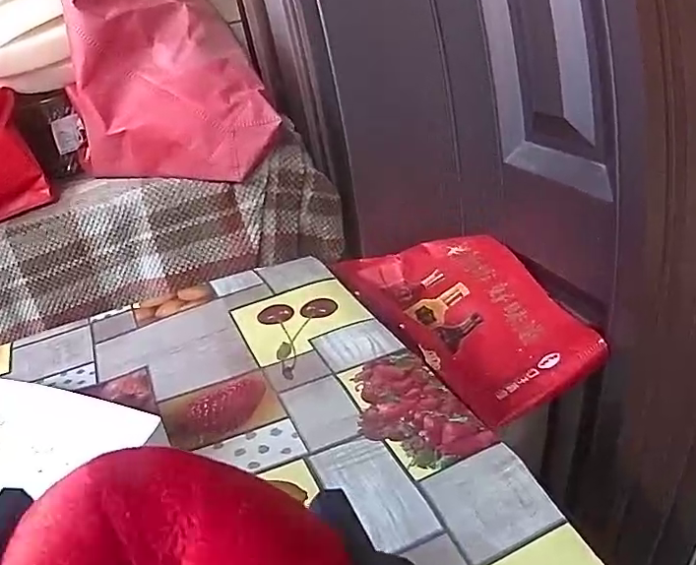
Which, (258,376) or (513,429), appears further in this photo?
(513,429)

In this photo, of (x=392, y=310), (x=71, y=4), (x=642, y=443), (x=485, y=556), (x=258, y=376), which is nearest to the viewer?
(x=485, y=556)

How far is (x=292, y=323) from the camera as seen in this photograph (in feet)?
1.99

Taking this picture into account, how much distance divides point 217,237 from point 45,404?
0.35m

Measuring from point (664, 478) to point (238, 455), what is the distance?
348mm

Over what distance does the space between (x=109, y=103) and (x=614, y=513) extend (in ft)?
2.37

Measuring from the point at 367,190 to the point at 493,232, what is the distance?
0.612 feet

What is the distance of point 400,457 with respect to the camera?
42.4cm

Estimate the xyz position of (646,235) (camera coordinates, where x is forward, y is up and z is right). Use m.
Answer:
(0.402, 0.038, 0.219)

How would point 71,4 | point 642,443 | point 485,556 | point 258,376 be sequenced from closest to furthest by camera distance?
point 485,556, point 642,443, point 258,376, point 71,4

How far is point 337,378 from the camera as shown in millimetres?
520

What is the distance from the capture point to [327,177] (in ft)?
2.86

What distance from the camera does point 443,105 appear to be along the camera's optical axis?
835 mm

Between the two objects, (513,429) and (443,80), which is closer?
(513,429)

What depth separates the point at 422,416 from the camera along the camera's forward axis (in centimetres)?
45.9

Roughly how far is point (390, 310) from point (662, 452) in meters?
0.43

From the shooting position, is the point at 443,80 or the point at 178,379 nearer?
the point at 178,379

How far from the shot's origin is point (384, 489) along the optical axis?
396 millimetres

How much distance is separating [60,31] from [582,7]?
65.1cm

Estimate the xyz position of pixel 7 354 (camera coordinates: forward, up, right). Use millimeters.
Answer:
(628, -82, -396)

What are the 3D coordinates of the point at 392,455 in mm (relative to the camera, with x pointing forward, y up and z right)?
(428, -122, 35)

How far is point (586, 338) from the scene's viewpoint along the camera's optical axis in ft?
2.17

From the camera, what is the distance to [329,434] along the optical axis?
0.46m
